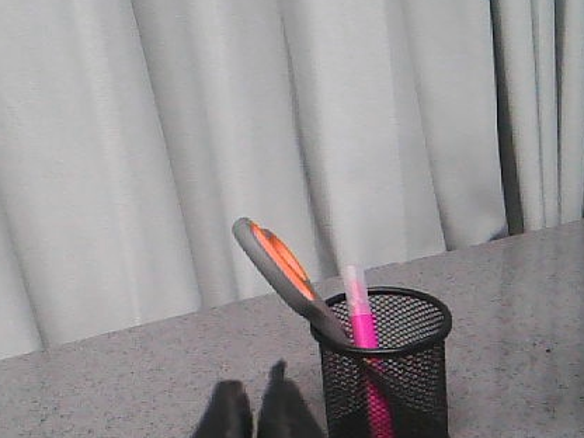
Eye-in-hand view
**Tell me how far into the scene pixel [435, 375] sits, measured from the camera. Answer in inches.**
Roughly 16.8 inches.

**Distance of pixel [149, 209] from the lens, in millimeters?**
Around 643 millimeters.

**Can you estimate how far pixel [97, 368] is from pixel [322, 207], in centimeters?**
I'd say 28.7 centimeters.

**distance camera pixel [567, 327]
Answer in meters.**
Depth: 0.598 meters.

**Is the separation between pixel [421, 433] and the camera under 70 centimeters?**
Yes.

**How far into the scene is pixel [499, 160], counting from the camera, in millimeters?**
About 816 millimeters from the camera.

